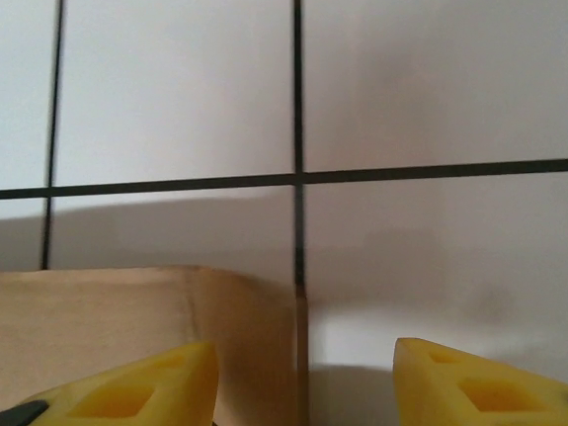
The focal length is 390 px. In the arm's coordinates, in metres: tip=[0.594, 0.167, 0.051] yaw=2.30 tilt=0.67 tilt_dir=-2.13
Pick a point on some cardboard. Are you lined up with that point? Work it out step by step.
Cardboard: at (57, 326)
Spot straight below the gripper: (324, 342)
Gap right in the picture ≈ -0.097 m
Gap up in the picture ≈ 0.004 m
Picture right, in the arm's axes = (cos(yaw), sin(yaw)) = (cos(2.30), sin(2.30)) = (-0.666, 0.746)
Picture up, in the arm's axes = (-sin(yaw), cos(yaw)) = (-0.746, -0.666)
Move = gap right × picture right + gap up × picture up = -0.097 × (-0.666, 0.746) + 0.004 × (-0.746, -0.666) = (0.062, -0.075) m
Target = tip + move = (0.594, 0.167) + (0.062, -0.075) = (0.656, 0.092) m
Distance to move = √(0.062² + (-0.075)²) = 0.097 m
Lined up (within 0.02 m)? 0.097 ≥ 0.02, so no
